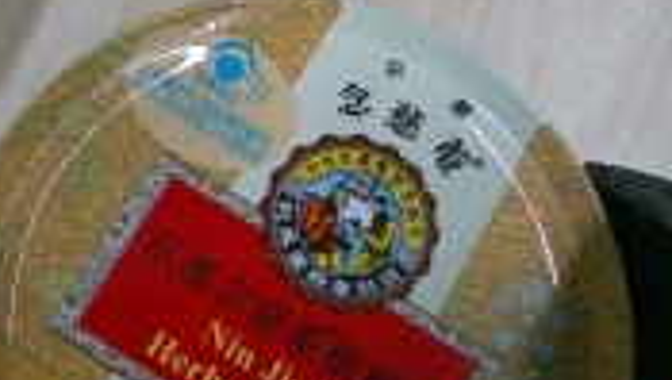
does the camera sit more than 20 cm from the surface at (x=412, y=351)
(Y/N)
N
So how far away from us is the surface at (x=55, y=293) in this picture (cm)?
7.5
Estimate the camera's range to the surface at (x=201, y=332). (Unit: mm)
77
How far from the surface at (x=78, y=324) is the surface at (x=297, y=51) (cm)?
3.4
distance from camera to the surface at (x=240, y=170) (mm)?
80
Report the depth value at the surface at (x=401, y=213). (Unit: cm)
8.2
